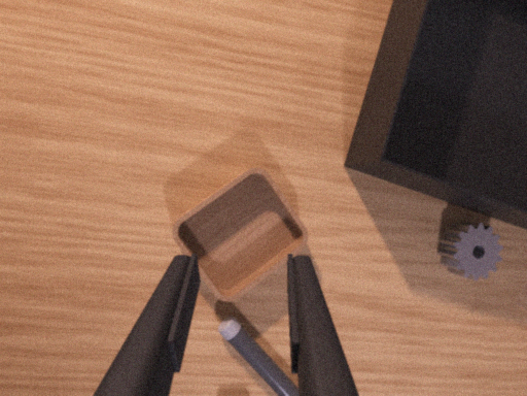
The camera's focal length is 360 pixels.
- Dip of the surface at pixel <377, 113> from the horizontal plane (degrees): 90
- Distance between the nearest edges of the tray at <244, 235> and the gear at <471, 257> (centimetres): 12.1
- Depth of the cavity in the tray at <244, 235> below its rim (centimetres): 1.7
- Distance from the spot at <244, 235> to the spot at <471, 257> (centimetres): 18.4
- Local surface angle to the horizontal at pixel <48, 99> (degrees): 0
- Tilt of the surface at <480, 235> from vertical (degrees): 90
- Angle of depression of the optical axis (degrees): 79
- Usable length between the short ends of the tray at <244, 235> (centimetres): 7.3
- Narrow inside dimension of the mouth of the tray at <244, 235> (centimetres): 6.3
